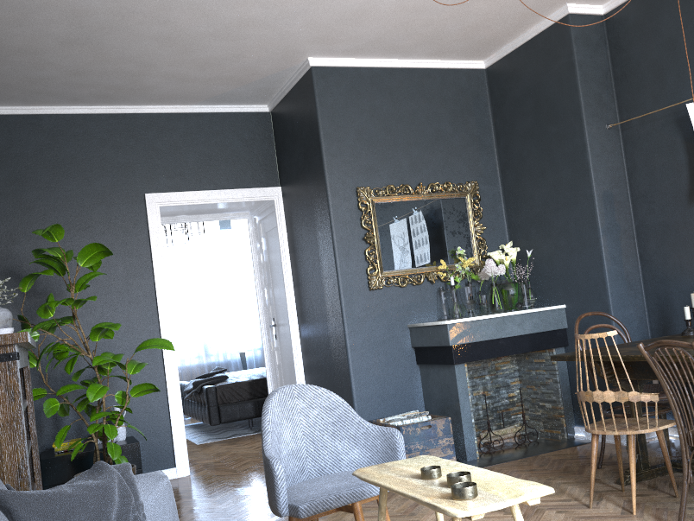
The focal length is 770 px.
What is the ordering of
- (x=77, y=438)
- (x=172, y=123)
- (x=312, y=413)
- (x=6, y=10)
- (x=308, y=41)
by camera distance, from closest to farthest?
(x=312, y=413) → (x=6, y=10) → (x=308, y=41) → (x=77, y=438) → (x=172, y=123)

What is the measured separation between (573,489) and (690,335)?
1.11m

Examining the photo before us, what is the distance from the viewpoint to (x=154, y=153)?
20.8ft

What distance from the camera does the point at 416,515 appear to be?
3.98 m

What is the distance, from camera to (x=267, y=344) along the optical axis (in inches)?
292

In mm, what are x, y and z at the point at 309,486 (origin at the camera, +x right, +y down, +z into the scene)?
(-152, 913, 3089)

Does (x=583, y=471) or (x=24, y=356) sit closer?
(x=24, y=356)

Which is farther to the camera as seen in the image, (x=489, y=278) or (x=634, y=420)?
(x=489, y=278)

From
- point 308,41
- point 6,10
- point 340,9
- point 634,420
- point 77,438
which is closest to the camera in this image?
point 634,420

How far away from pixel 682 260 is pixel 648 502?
5.99ft

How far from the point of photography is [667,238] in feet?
16.2

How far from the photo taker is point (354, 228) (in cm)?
566

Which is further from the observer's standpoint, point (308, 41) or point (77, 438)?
point (77, 438)

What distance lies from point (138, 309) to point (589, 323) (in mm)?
3461

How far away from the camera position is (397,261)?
226 inches

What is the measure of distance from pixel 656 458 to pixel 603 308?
42.2 inches

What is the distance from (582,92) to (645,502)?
9.17ft

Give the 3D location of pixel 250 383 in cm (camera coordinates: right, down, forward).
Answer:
(-103, 132, 826)

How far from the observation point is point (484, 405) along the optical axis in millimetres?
5827

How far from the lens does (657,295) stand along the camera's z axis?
16.6 ft

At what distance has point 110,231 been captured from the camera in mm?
6153

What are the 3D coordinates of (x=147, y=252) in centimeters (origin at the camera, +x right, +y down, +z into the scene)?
(-160, -6, 623)

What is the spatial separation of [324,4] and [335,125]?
111cm
